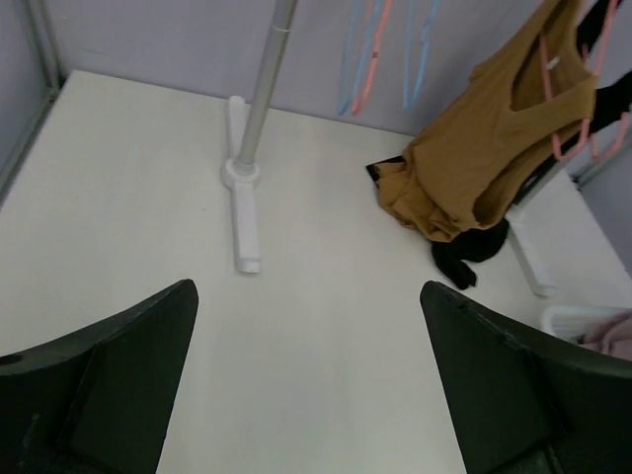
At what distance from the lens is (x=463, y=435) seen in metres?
0.111

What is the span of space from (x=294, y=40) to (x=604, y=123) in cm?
47.9

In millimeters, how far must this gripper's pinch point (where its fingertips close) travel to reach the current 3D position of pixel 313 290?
406

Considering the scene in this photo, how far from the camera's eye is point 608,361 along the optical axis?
7.4 cm

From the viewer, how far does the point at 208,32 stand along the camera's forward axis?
63.5cm

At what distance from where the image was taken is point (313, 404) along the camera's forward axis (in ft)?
1.514

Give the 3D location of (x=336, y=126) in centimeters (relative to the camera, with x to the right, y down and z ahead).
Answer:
(3.9, -23.3, 79.0)

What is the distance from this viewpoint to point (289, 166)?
682mm

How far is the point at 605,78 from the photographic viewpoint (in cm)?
76.7

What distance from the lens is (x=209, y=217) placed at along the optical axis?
57.3cm

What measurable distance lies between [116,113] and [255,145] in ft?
0.863

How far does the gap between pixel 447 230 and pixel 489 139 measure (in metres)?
0.160

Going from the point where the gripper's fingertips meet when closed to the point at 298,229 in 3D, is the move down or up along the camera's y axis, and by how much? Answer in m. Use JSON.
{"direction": "up", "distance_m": 0.037}

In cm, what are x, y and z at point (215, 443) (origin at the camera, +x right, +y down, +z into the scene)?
(-10.9, 21.8, 40.9)

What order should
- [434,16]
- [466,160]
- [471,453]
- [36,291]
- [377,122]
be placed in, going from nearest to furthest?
[471,453] < [36,291] < [466,160] < [434,16] < [377,122]

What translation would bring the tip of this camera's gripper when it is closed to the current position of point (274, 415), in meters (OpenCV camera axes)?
(-0.048, 0.182, 0.292)

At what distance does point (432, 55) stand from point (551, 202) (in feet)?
1.439

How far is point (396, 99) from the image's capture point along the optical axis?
0.774 metres

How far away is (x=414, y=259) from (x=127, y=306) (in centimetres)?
43.2

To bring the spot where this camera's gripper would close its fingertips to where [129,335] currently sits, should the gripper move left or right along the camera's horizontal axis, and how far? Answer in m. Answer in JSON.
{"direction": "left", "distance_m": 0.044}

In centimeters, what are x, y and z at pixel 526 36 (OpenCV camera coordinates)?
(29.6, -28.9, 53.8)

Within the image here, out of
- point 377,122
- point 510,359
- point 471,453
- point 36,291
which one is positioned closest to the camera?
point 510,359

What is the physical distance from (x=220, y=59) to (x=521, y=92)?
490mm

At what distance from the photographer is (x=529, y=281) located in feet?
2.251

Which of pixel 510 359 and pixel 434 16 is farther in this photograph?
pixel 434 16

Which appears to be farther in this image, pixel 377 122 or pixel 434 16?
pixel 377 122
